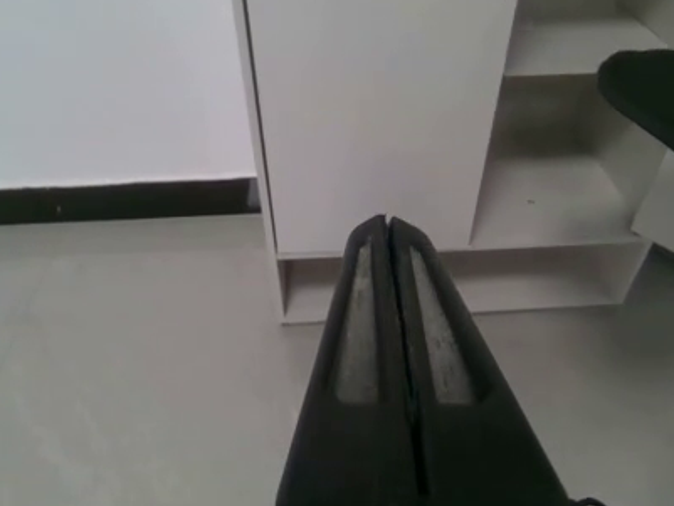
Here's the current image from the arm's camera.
- camera-nearest of the surface at (177, 232) and the surface at (263, 409): the surface at (263, 409)
- the surface at (663, 318) or the surface at (237, 199) nearer camera: the surface at (663, 318)
- farther target (the surface at (612, 367), the surface at (649, 96)): the surface at (612, 367)
- the surface at (649, 96)–the surface at (177, 232) distance: 61 cm
- est. distance the surface at (663, 318) to the surface at (237, 199): 57 cm
- camera range to the surface at (288, 306): 65 cm
